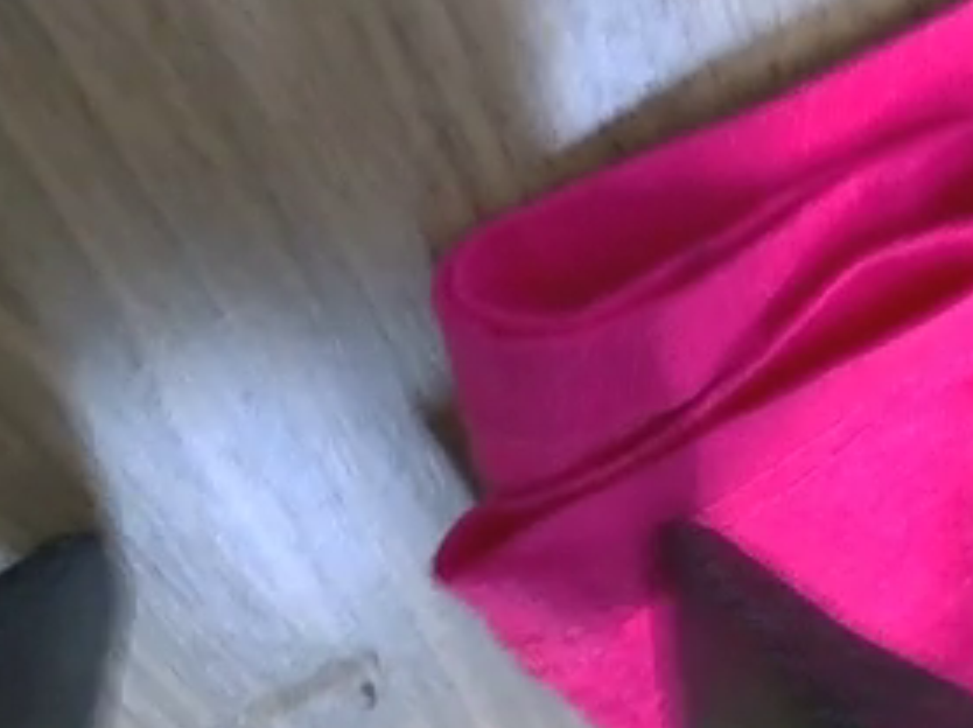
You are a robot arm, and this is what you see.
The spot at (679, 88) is 0.0 centimetres above the table.
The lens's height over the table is 12.0 centimetres.
